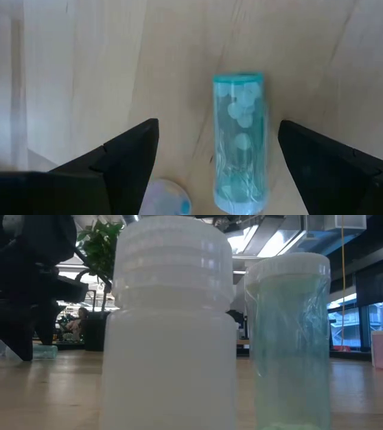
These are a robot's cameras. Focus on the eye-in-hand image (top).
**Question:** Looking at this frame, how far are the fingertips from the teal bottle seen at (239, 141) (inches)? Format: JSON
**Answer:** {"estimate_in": 0.7}

